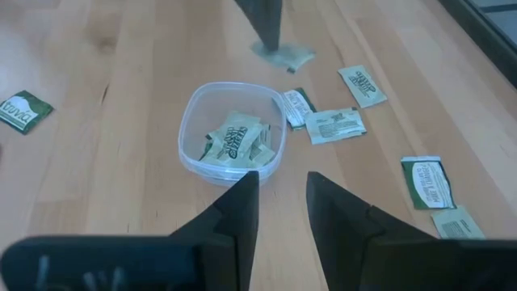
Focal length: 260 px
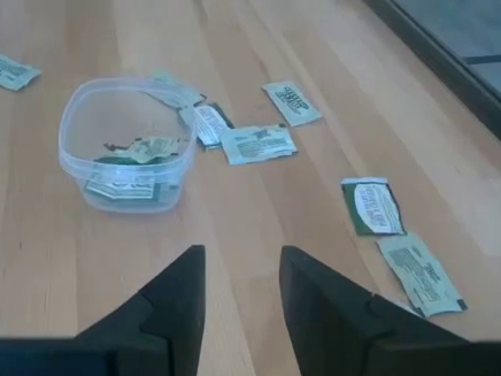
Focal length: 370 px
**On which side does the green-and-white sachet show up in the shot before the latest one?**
right

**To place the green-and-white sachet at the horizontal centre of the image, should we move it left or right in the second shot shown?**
left

